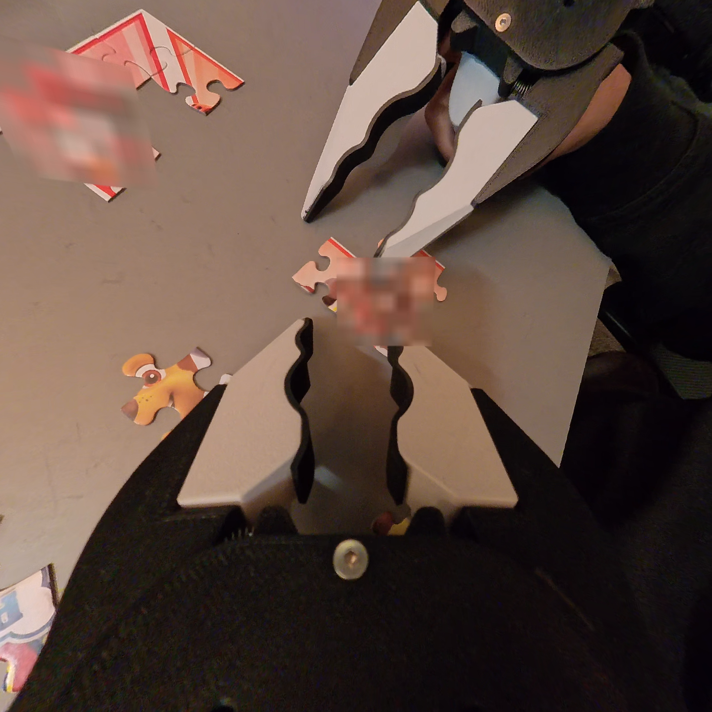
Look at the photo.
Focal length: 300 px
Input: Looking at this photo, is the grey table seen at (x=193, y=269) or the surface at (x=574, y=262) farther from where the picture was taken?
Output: the surface at (x=574, y=262)
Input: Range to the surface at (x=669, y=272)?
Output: 23.7 cm
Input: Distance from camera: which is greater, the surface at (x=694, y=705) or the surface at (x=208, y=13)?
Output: the surface at (x=208, y=13)
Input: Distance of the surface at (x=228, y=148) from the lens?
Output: 17.2 cm
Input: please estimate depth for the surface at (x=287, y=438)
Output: 7.7 cm
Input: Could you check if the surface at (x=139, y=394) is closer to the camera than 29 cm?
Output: yes
